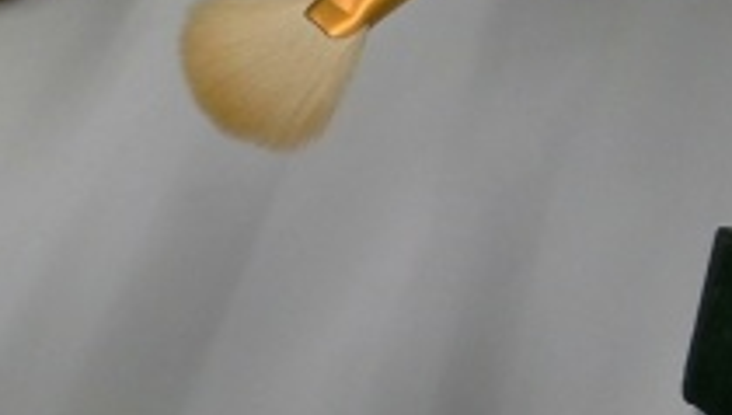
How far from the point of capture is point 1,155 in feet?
0.655

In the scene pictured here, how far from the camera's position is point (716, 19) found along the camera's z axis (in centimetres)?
22.5

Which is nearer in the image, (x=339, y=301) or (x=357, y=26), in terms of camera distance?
(x=357, y=26)

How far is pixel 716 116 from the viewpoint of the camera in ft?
0.677

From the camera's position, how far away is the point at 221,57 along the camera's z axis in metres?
0.110

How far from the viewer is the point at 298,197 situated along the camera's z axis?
19.2cm

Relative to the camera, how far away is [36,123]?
0.206 m

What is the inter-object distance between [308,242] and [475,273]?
0.132 ft

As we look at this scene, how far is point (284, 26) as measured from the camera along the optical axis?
112mm

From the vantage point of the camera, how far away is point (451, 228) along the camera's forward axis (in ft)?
0.616

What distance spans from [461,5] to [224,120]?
0.452 feet

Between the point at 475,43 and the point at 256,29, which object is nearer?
the point at 256,29

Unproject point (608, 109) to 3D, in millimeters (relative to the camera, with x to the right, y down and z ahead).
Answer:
(62, -25, 208)

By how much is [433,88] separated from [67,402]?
12.4 centimetres

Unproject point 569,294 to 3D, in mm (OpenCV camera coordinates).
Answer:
(46, 20, 179)

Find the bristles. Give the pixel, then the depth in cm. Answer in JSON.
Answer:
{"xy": [270, 64], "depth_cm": 11.0}

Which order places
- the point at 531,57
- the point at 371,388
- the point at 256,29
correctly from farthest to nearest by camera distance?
the point at 531,57 > the point at 371,388 > the point at 256,29

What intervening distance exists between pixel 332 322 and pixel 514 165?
6.2 centimetres
